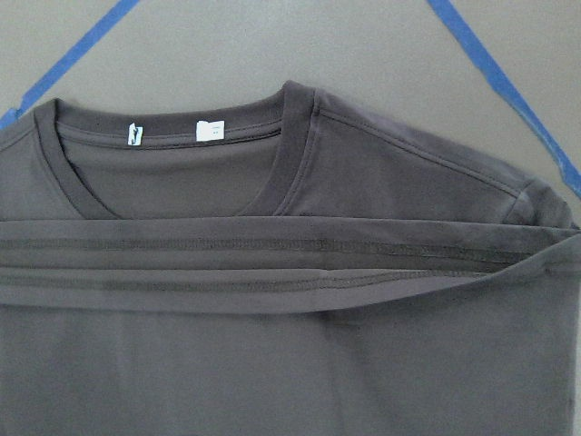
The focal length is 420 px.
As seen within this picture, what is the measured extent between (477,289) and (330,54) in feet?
0.551

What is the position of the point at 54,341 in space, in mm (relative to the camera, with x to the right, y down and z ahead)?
(-178, 94, 314)

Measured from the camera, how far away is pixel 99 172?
0.971 feet

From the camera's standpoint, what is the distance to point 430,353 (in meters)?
0.257

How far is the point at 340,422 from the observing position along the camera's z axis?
0.879 ft

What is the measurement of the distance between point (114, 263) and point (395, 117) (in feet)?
0.697

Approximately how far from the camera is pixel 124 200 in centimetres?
29.4

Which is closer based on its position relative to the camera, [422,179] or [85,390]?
[422,179]

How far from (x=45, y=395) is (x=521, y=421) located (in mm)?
331

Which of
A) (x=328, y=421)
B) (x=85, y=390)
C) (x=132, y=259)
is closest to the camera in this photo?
(x=328, y=421)

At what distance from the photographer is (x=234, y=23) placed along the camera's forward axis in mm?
270

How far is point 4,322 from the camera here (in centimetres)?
32.1

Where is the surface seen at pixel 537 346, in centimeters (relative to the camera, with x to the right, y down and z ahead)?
(14.4, 7.6, 24.5)

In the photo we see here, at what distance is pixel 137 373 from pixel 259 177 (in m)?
0.165

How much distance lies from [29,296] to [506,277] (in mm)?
326

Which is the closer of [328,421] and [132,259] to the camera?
[328,421]

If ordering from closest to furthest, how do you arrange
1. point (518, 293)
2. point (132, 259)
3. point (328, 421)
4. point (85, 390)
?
1. point (518, 293)
2. point (328, 421)
3. point (132, 259)
4. point (85, 390)

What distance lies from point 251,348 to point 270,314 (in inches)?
1.04

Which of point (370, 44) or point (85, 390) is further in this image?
point (85, 390)

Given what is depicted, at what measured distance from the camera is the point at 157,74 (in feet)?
0.927

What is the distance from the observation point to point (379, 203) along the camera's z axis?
0.851ft

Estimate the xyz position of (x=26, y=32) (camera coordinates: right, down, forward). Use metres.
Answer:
(-0.187, -0.130, 0.295)

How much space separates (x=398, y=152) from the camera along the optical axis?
0.836 ft
